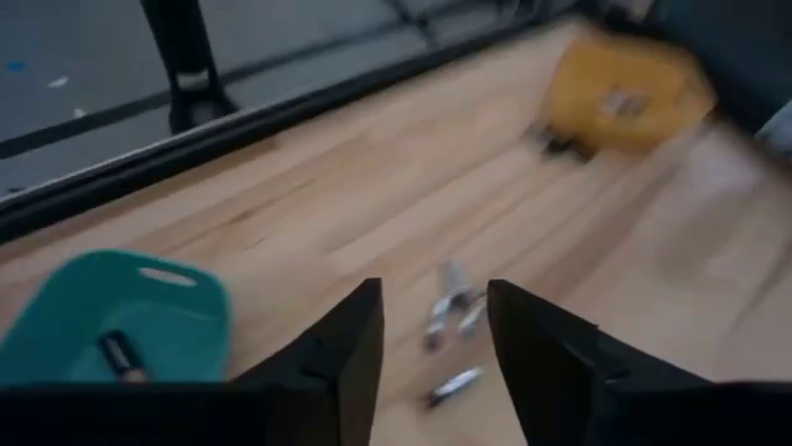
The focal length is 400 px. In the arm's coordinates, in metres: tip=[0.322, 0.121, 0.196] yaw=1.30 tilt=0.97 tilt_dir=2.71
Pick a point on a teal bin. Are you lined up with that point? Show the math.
Teal bin: at (136, 315)
Spot straight below the gripper: (347, 418)
Gap right in the image ≈ -0.149 m
Gap up in the image ≈ 0.058 m
Image right, in the arm's axes = (cos(yaw), sin(yaw)) = (cos(1.30), sin(1.30)) = (0.267, 0.964)
Image up, in the arm's axes = (-sin(yaw), cos(yaw)) = (-0.964, 0.267)
Move = gap right × image right + gap up × image up = -0.149 × (0.267, 0.964) + 0.058 × (-0.964, 0.267) = (-0.096, -0.128) m
Goal = tip + move = (0.322, 0.121) + (-0.096, -0.128) = (0.226, -0.007) m
Distance to move = √((-0.096)² + (-0.128)²) = 0.160 m
Lined up (within 0.02 m)? 0.160 ≥ 0.02, so no
